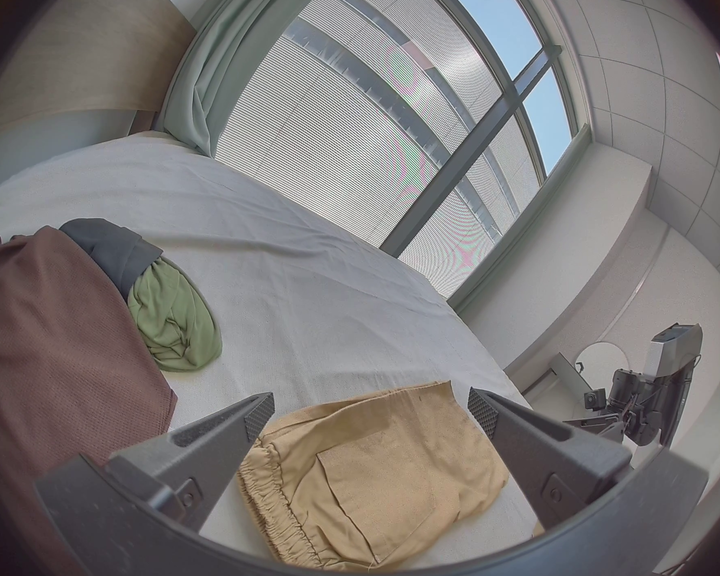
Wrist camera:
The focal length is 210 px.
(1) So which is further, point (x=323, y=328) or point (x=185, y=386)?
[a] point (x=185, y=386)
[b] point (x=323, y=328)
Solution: b
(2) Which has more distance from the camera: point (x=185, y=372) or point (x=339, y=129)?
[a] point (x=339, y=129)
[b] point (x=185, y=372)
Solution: a
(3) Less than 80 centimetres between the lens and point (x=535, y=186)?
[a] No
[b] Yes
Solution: a
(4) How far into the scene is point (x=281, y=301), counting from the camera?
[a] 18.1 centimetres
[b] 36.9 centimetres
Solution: b
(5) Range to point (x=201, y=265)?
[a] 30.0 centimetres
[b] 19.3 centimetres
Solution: a
